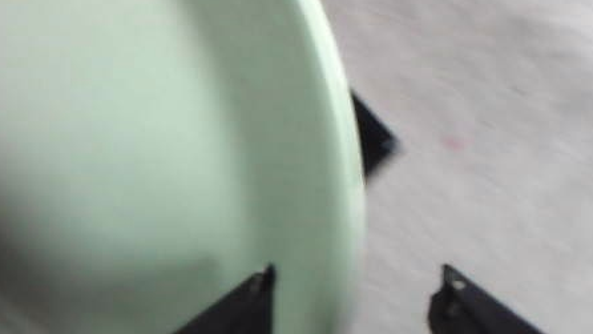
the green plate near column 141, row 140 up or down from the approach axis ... up
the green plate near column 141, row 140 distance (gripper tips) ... 8 cm
